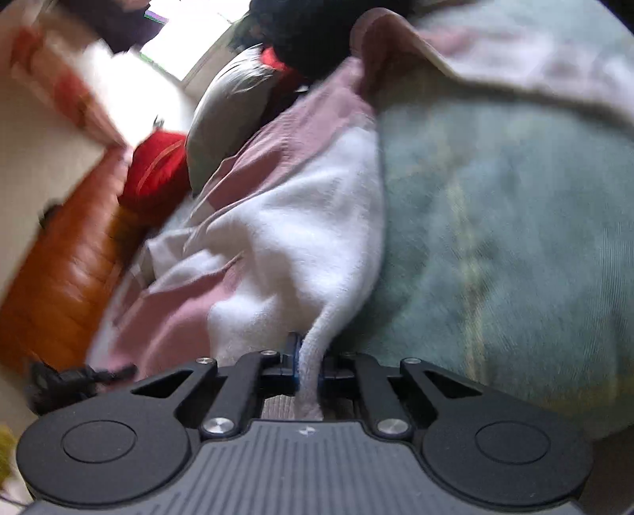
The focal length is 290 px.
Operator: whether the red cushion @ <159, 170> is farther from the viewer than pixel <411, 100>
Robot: Yes.
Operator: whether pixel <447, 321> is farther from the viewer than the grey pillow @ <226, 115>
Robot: No.
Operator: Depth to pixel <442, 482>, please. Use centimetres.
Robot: 4.0 cm.
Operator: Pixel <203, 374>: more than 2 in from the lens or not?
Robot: Yes.
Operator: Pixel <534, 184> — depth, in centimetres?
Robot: 10.4 cm.
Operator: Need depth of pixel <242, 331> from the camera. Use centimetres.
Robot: 16.1 cm.
